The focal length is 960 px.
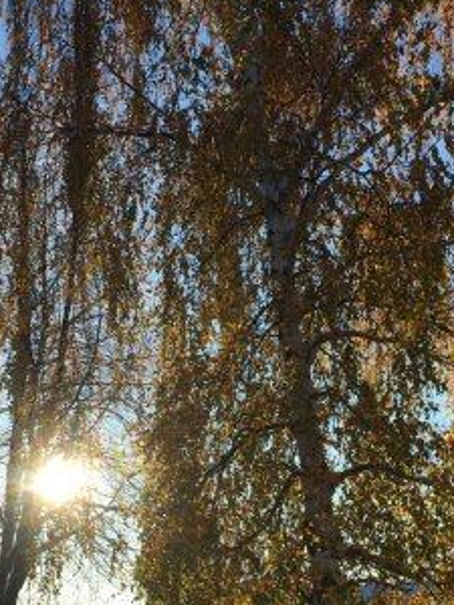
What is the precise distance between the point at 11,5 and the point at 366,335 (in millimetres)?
3085

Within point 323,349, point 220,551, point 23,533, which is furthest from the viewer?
point 23,533

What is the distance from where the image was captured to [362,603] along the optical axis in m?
5.93

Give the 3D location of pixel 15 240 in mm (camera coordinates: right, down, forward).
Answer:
(-1352, -382, 6335)

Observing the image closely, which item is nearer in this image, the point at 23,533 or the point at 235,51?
the point at 235,51

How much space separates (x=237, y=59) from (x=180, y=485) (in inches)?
112

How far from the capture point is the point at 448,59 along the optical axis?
6.96 m

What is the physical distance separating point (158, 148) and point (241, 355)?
5.58 feet

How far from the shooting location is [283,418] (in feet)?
19.7

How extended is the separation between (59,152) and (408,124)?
232 centimetres

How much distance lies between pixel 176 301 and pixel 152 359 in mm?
704

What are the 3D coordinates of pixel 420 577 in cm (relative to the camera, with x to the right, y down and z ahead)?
(121, 173, 582)

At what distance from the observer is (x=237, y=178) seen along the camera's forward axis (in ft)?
20.4

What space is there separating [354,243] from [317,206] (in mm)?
515

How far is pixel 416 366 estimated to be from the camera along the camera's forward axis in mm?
5596

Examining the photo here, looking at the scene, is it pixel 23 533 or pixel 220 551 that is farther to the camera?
pixel 23 533

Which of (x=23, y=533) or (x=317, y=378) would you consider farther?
(x=23, y=533)

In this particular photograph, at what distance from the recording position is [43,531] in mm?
16437

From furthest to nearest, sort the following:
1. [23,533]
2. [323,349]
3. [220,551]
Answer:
[23,533] → [323,349] → [220,551]

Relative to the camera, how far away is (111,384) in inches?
298

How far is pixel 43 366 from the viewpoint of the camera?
6.89 m

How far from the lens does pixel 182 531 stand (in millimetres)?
5542

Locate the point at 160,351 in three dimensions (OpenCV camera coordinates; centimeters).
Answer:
(-43, 33, 637)
